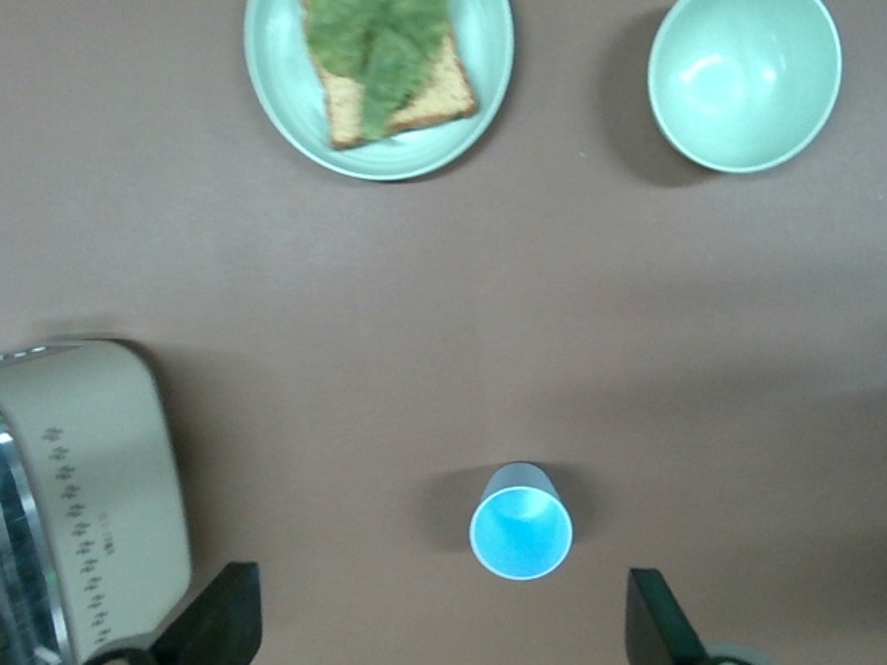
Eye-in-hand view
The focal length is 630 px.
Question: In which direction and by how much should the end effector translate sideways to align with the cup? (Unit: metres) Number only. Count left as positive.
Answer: -0.042

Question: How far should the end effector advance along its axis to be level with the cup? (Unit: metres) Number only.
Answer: 0.368

